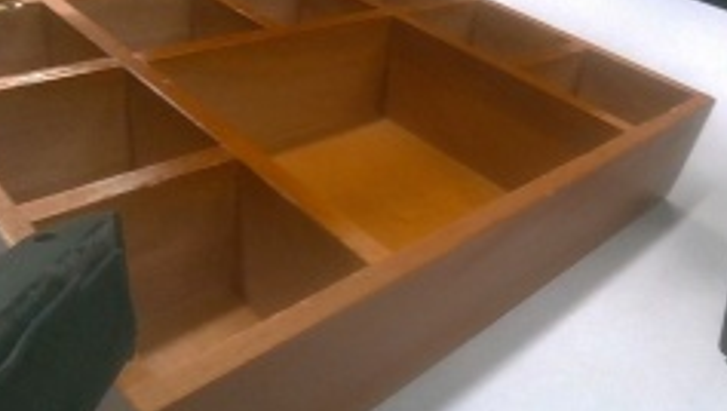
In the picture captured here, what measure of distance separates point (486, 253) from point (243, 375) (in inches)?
3.16

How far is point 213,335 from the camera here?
0.20m

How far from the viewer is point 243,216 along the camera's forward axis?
0.19 metres

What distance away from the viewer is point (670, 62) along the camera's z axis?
457 mm

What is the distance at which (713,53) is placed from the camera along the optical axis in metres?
0.49

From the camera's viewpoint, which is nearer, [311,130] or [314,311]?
[314,311]

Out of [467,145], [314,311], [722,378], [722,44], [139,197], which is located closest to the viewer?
[314,311]

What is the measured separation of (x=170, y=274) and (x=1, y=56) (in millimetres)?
126

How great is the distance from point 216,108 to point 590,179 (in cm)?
13.6

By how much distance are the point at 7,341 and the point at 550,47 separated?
0.960 ft

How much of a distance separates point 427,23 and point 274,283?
175 mm

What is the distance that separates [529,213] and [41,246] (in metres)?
0.14

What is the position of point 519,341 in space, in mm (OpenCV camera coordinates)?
(50, 44, 215)

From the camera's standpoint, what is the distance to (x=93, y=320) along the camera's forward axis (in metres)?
0.08

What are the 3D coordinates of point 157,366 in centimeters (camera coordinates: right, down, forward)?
(-5.7, 4.4, 18.3)

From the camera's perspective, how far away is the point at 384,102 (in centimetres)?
31.6

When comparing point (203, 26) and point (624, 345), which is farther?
point (203, 26)

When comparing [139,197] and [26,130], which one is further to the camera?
[26,130]

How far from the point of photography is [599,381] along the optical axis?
0.21 metres

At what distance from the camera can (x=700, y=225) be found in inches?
11.48

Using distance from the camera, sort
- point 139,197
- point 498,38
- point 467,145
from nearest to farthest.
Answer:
point 139,197 < point 467,145 < point 498,38

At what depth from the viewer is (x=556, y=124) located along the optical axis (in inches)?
9.99

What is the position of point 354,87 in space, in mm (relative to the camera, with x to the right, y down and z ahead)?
(-4, -53, 299)
